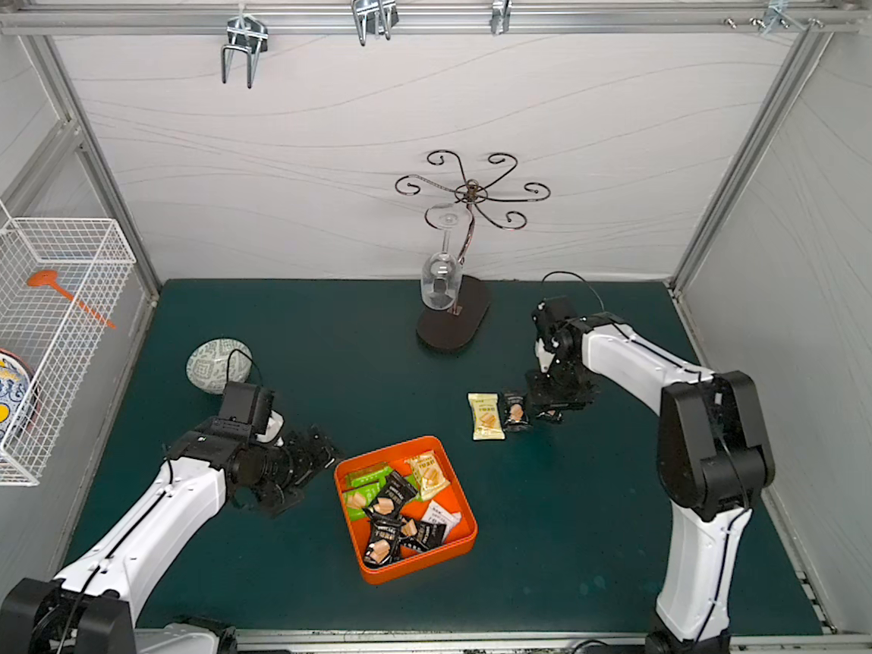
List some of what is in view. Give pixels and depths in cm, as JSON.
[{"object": "clear wine glass", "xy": [442, 276], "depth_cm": 96.6}, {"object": "black scrolled glass stand", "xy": [448, 329], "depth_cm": 115.3}]
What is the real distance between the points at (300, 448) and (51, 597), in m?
0.368
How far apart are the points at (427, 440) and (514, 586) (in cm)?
25.4
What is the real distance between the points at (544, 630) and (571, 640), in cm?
4.1
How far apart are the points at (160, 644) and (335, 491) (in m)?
0.360
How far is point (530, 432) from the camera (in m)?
1.011
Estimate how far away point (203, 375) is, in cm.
105.6
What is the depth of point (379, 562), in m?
0.818
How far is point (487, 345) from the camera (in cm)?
114.1
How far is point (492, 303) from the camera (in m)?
1.190
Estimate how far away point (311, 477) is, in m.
0.765
